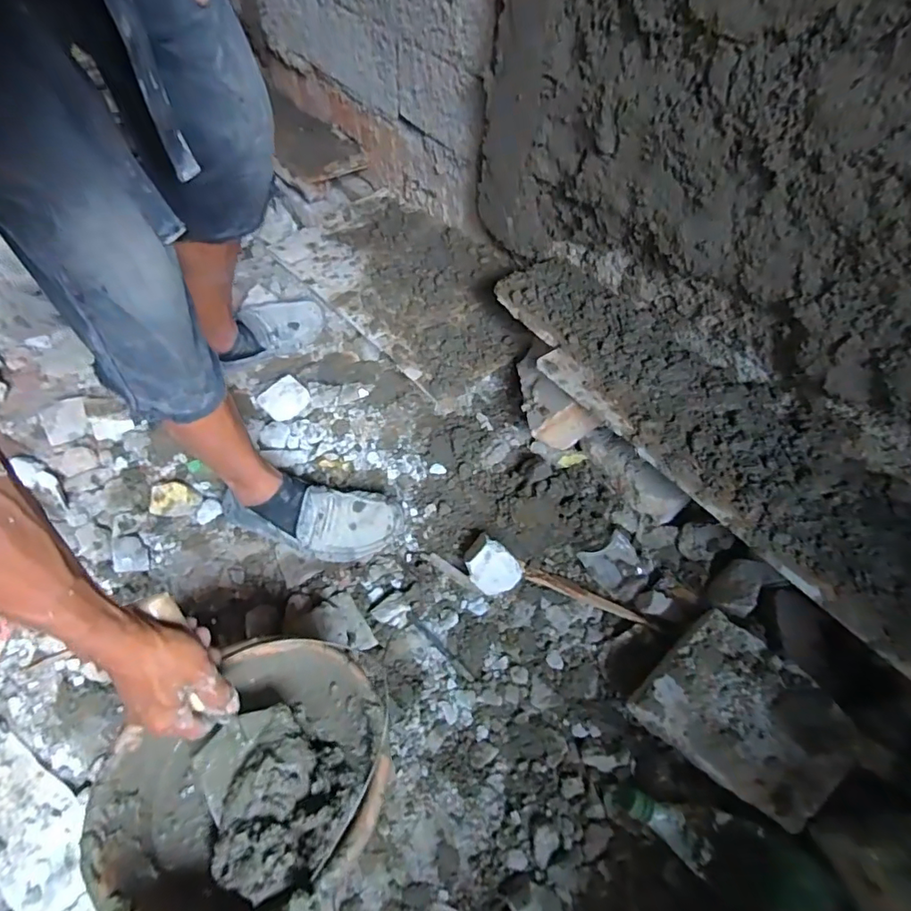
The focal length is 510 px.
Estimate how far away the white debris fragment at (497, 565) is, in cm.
74.0
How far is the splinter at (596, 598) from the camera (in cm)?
73.9
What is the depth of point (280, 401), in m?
0.888
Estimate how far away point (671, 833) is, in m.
0.578
